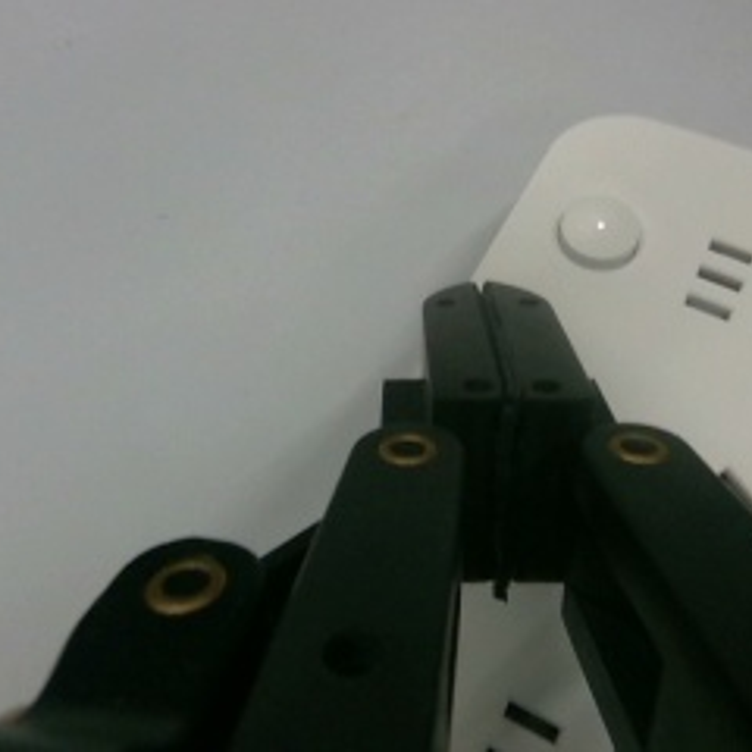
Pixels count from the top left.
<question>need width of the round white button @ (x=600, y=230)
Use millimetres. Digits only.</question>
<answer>15</answer>
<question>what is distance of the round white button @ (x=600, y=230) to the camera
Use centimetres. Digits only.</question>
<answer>12.3</answer>
